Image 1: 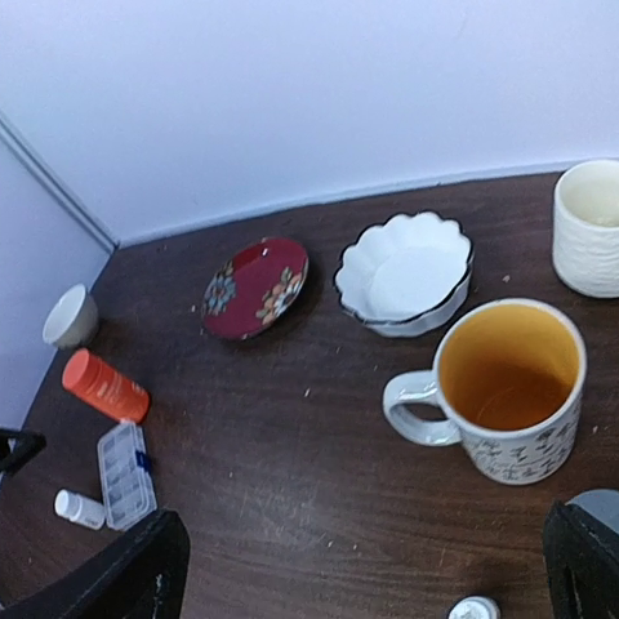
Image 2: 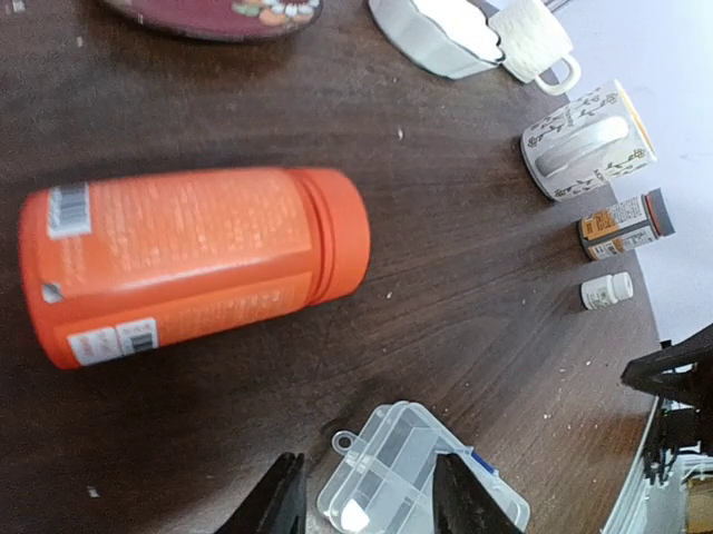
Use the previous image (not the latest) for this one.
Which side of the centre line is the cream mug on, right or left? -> right
